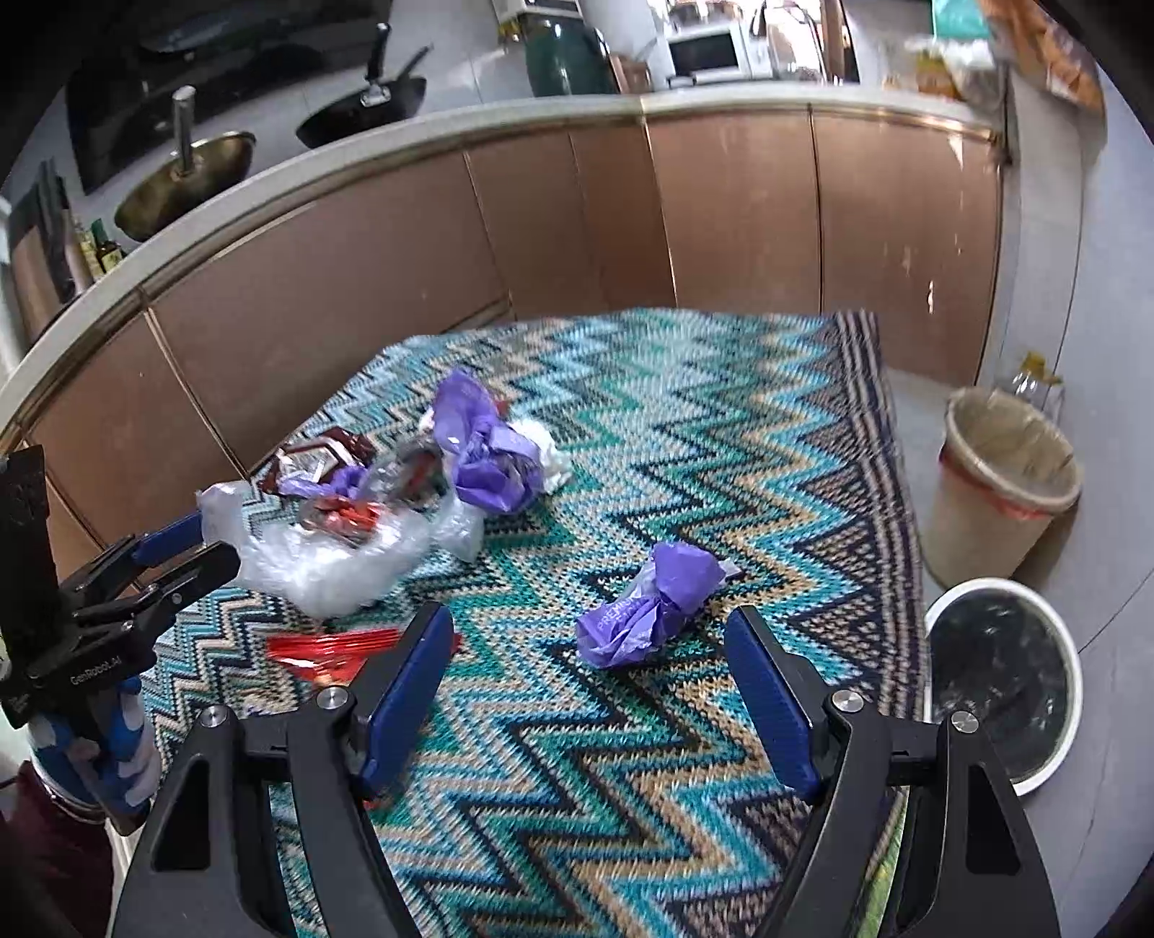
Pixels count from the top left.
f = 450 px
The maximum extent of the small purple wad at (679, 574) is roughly 6.7 cm.
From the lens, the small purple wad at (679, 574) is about 18.2 cm away.
